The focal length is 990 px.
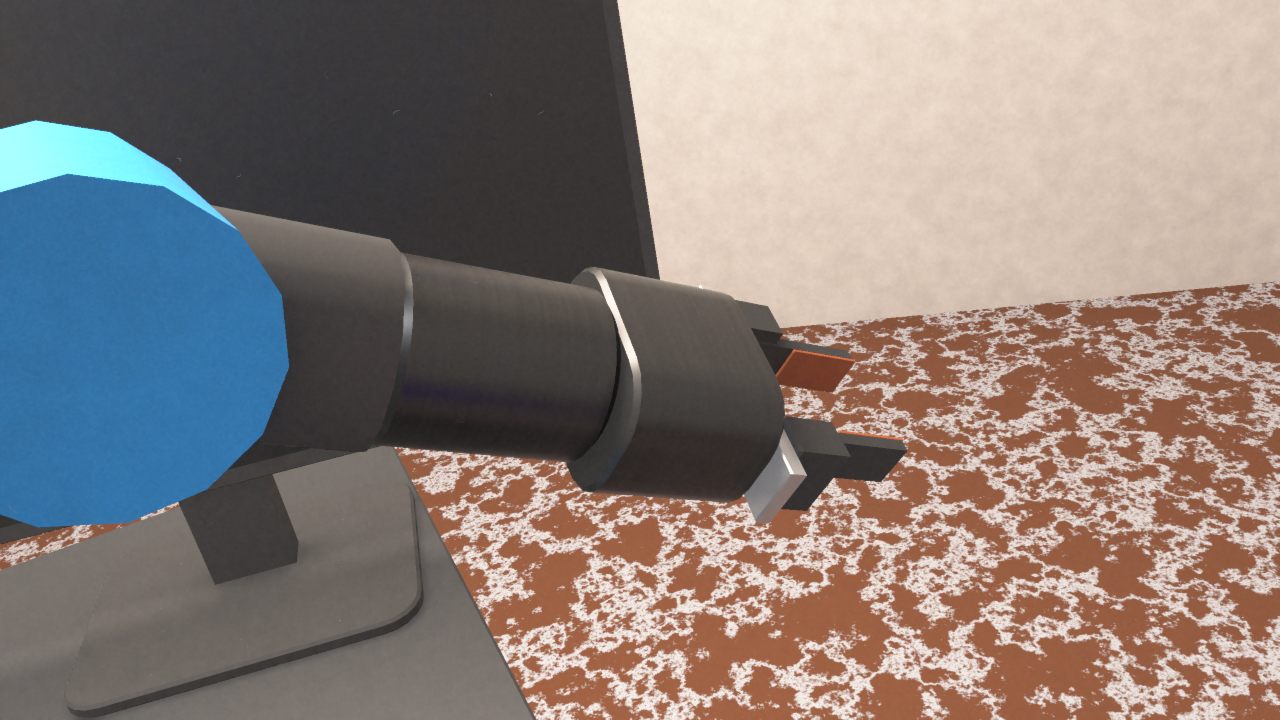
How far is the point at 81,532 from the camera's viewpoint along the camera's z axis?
2.355 meters

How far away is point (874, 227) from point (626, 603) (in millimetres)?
1264

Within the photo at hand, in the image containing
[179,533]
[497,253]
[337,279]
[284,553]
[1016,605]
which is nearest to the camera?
[337,279]

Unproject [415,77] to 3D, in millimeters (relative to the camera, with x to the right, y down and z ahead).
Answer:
(-127, -160, 561)

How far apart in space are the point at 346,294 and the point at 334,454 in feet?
1.420

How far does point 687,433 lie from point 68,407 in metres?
0.152

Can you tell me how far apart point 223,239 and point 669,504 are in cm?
192.5

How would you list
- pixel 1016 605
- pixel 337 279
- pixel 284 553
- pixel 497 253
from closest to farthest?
1. pixel 337 279
2. pixel 497 253
3. pixel 284 553
4. pixel 1016 605

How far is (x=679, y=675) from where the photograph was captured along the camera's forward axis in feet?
5.468

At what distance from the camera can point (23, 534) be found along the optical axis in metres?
0.616

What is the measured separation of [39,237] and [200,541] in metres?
0.520

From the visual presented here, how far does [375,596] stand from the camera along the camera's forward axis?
637 mm

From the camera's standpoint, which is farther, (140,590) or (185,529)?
(185,529)

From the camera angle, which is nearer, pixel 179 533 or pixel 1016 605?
pixel 179 533

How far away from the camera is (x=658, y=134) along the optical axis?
2.524 meters

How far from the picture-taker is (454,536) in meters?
2.114

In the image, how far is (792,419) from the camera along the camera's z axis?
30.7cm

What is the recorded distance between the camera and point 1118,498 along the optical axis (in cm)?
189.8

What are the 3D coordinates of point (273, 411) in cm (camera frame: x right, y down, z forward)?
(-8.8, 1.2, 23.7)

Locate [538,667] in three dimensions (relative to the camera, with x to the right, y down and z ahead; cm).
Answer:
(-17.7, 53.8, 173.3)

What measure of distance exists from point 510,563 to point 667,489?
1771 mm

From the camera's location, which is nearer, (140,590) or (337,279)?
(337,279)

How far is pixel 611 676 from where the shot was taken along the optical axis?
1.688 meters
